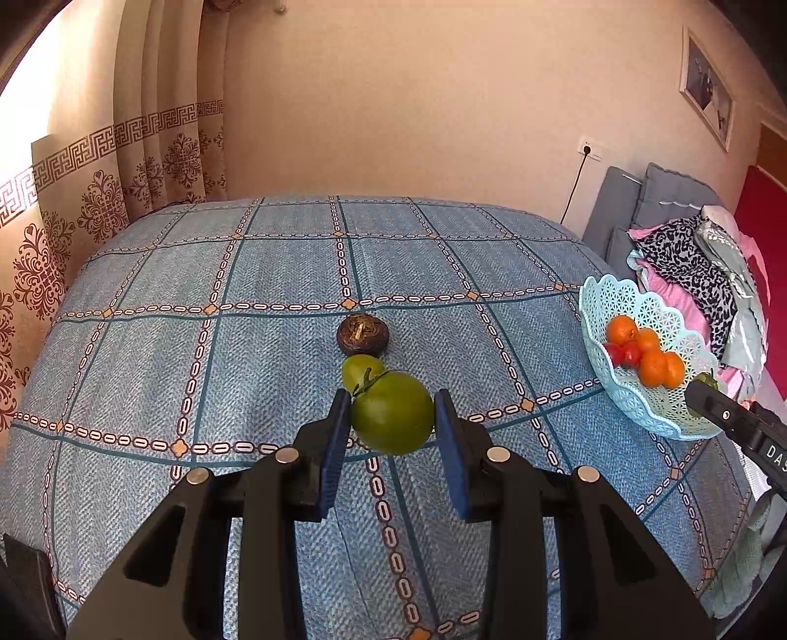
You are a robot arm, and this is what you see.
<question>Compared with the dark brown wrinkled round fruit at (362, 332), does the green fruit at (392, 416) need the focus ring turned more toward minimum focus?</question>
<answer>yes</answer>
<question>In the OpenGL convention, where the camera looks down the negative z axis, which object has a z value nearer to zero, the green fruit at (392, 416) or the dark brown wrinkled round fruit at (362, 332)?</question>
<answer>the green fruit</answer>
